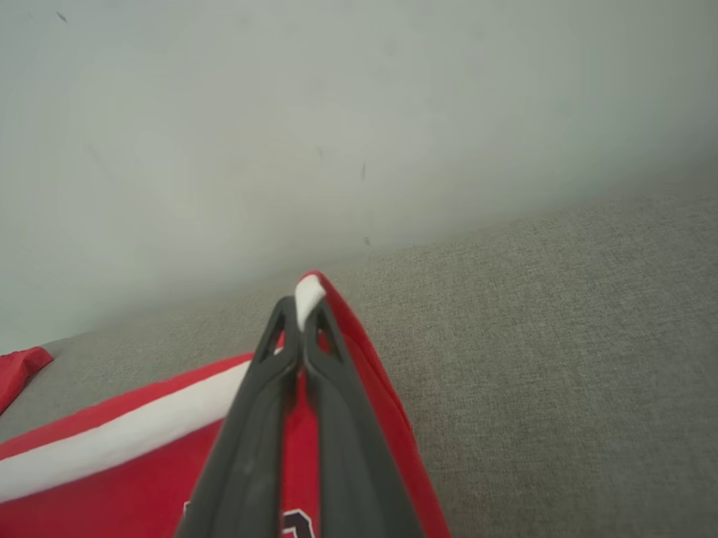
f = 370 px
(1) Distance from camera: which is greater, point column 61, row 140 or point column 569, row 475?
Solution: Point column 61, row 140.
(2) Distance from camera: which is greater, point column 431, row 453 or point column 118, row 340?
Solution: Point column 118, row 340.
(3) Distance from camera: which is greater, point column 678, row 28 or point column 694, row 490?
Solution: Point column 678, row 28.
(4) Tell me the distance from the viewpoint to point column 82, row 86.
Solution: 0.317 metres.
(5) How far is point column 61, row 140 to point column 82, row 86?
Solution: 0.076 metres.
